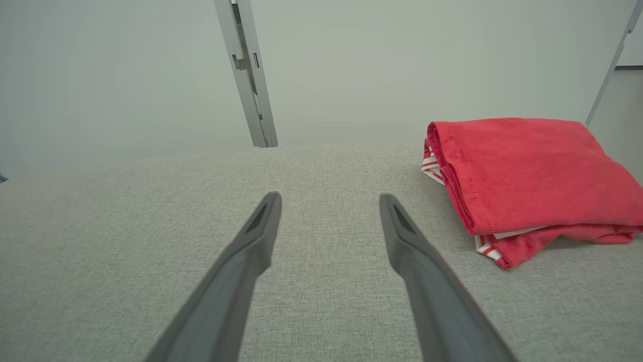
Report the depth difference of point 133,78 with respect to point 403,149. Answer: 10.0 inches.
If I'm looking through this camera, how far away is point 568,262? Answer: 8.1 inches.
how far away is point 106,243 from the camera in this shot Answer: 10.5 inches.
Looking at this photo, what's the depth of point 142,332? Answer: 7.4 inches.
How far back from the lens is point 71,71? Answer: 25.5 inches.
Is point 368,336 in excess of 10 inches from the lens? Answer: No.
Measure how far point 133,78 and point 403,149 are from each other. Answer: 28.9 inches.
